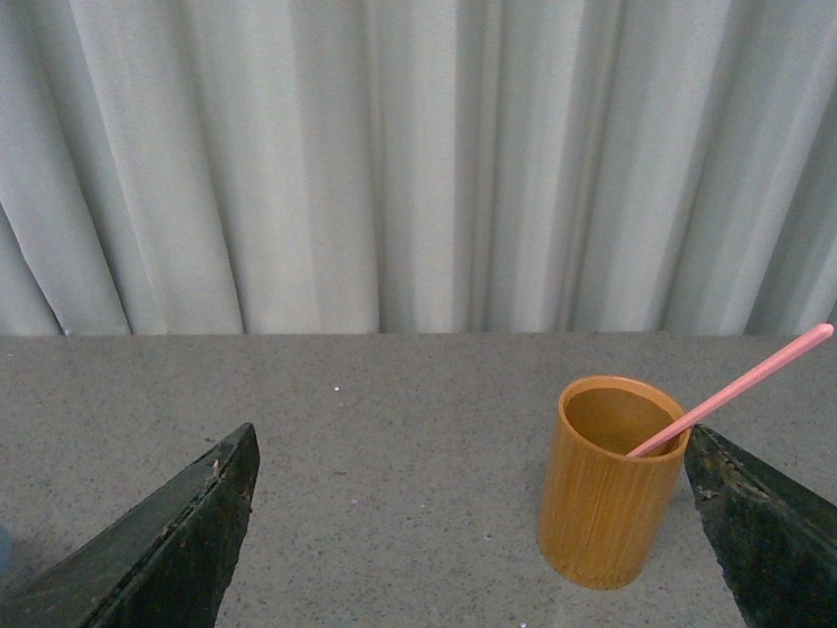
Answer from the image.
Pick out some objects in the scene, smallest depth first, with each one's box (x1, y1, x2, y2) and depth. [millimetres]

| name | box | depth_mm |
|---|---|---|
| orange cup | [538, 375, 691, 589] | 329 |
| white curtain | [0, 0, 837, 335] | 538 |

